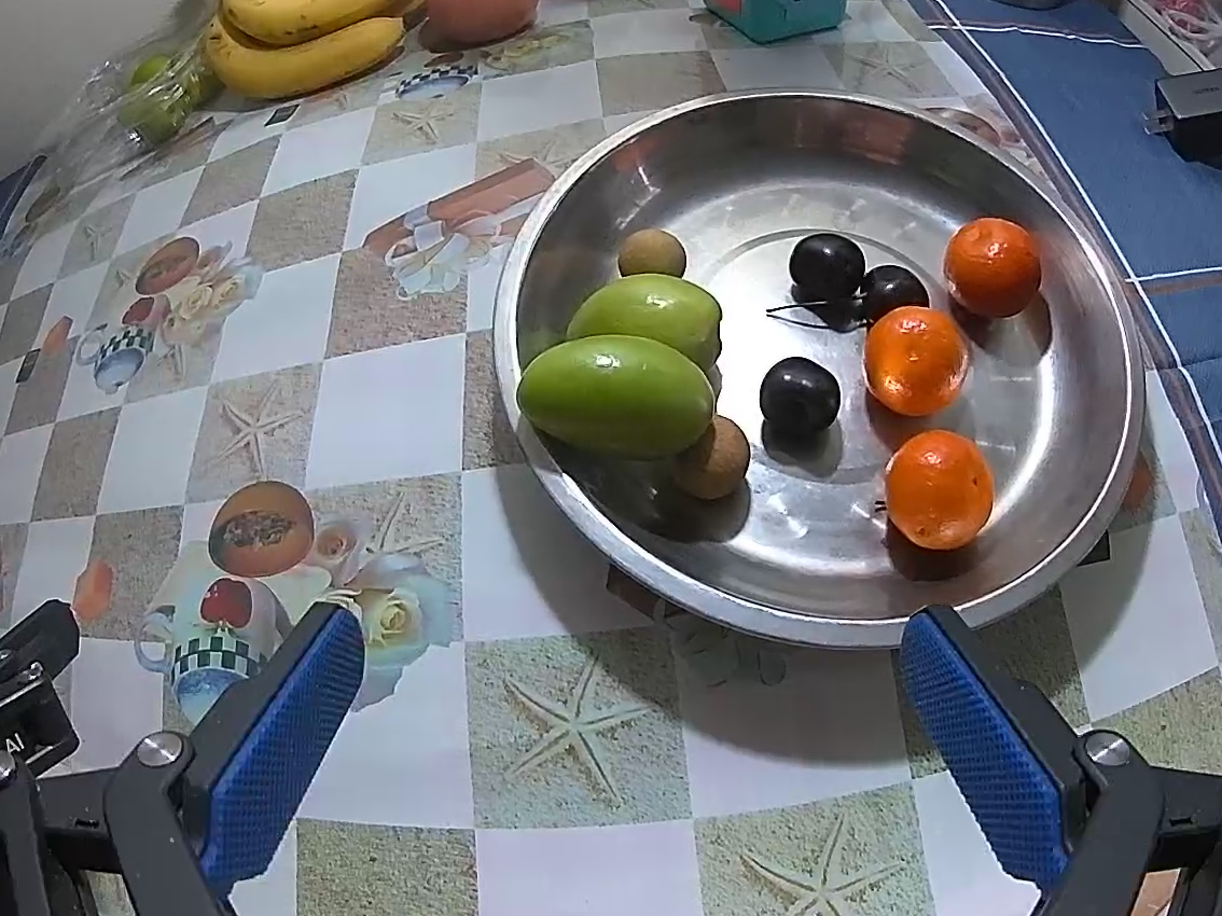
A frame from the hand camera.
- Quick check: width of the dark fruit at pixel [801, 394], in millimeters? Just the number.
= 26
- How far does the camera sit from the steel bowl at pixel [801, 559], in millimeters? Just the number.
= 200
